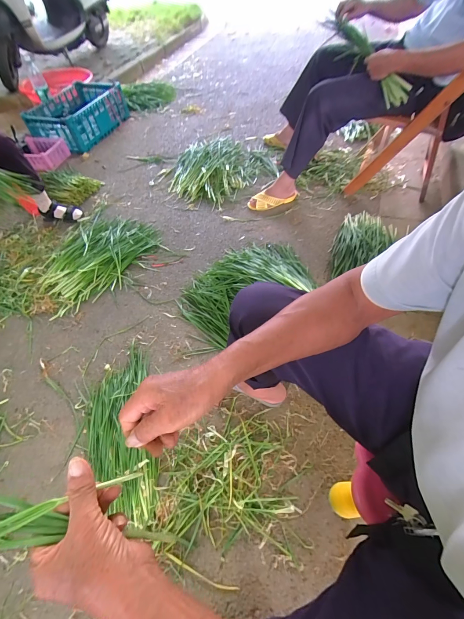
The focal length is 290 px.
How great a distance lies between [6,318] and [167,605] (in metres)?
1.211

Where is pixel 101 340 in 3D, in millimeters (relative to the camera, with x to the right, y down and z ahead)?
(-461, 109, 1008)

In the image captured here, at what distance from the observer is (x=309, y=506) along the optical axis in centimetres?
68.9

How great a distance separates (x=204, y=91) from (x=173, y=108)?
13.35 inches

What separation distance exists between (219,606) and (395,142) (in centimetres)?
149.3

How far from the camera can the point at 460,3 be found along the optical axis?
864 millimetres

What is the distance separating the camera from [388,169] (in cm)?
140.2

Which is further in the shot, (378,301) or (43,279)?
(43,279)

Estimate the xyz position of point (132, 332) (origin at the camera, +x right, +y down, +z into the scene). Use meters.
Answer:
(-0.352, 0.080, 1.015)

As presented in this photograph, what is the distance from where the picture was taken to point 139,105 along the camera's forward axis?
6.994 ft

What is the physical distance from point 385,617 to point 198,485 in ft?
1.648

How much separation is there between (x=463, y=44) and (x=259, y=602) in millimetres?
1523

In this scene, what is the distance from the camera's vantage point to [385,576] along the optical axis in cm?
33.9

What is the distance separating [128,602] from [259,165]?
1.655m

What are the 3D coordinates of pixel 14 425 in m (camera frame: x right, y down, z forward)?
(-0.659, 0.351, 0.867)

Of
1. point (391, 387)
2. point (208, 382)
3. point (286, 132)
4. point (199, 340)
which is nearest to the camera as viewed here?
point (208, 382)

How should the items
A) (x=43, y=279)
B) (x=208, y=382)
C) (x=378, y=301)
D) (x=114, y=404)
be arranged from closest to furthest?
(x=208, y=382) → (x=378, y=301) → (x=114, y=404) → (x=43, y=279)

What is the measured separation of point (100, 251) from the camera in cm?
122.7

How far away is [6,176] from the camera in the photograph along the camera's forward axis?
94.4 centimetres

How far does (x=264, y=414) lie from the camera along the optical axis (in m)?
0.818

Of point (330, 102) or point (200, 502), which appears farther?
point (330, 102)

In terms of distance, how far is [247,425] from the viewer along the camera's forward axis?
31.46 inches

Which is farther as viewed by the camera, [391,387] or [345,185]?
[345,185]
